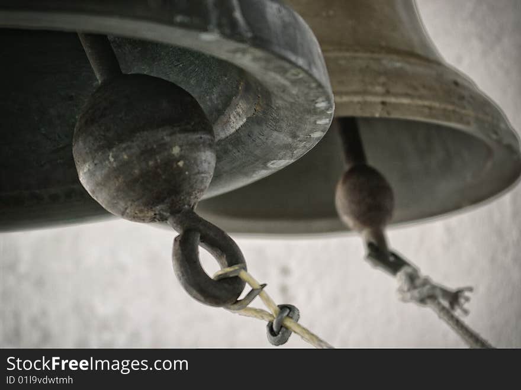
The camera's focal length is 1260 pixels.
Point <449, 88> is how far from the metal loop seen at <192, 263>? No need to be exact.
Answer: 0.49 m
does point <449, 88> exceed 2 m in distance from the camera
Answer: no
How far would I have to move to get from point <76, 19> to point <312, 80> in a straight line? No need to be exact.
Answer: 0.17 m
